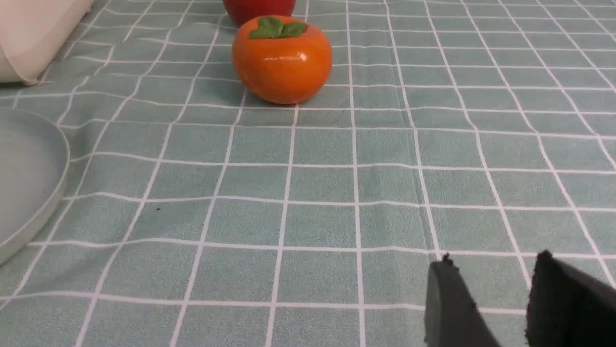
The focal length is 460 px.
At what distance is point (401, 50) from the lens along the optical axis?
0.465 metres

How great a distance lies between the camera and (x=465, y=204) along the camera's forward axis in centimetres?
30.0

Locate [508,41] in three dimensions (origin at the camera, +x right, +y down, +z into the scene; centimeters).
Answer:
(21.1, -13.8, 48.3)

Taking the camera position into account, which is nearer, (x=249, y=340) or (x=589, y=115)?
(x=249, y=340)

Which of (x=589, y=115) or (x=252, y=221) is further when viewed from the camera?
(x=589, y=115)

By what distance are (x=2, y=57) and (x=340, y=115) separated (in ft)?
0.904

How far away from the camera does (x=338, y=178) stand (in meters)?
0.317

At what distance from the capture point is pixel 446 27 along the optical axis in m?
0.508

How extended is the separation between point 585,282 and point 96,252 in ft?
0.827

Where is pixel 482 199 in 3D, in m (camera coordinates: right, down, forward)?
(0.116, 0.017, 0.304)

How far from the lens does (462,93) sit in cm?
40.5

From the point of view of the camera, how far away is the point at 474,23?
51.9 cm

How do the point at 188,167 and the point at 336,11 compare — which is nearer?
the point at 188,167

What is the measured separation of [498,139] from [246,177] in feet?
0.642

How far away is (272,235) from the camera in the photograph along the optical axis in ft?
0.912

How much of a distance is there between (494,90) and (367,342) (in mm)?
278

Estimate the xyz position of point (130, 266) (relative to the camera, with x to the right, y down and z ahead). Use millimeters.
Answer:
(-100, 53, 260)

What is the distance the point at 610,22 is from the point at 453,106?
0.293 meters

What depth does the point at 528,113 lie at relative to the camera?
1.254ft

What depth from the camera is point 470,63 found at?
1.463 ft

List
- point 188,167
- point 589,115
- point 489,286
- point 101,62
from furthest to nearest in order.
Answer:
point 101,62
point 589,115
point 188,167
point 489,286

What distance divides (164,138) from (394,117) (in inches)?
7.16

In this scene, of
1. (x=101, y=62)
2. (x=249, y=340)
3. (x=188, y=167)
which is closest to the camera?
(x=249, y=340)
